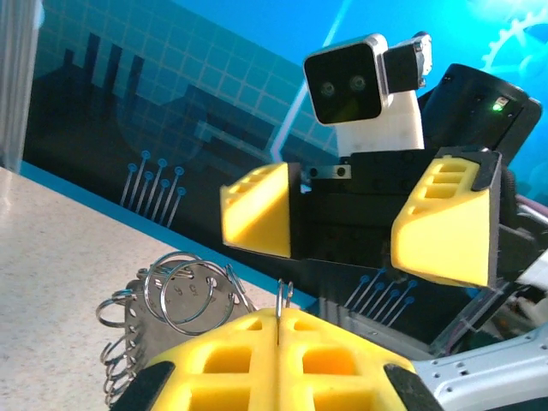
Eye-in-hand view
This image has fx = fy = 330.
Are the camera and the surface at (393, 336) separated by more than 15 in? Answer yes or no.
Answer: Yes
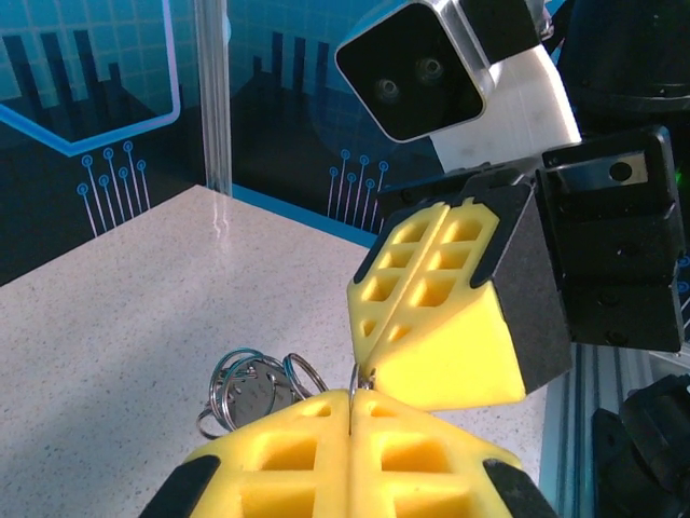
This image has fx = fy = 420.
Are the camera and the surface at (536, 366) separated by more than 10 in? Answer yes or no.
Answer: No
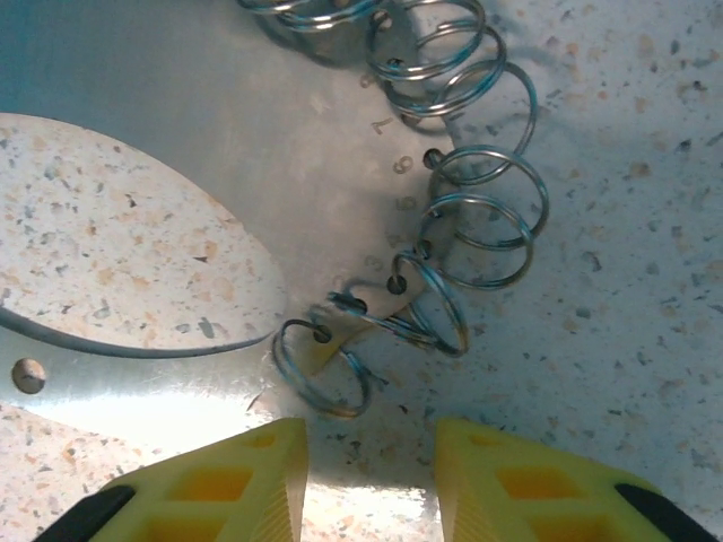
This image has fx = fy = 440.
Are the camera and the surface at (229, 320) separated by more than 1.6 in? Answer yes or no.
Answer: Yes
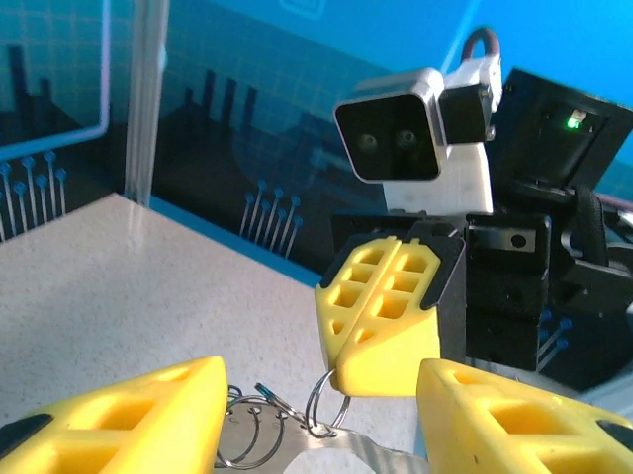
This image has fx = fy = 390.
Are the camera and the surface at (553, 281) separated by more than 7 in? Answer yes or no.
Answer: Yes
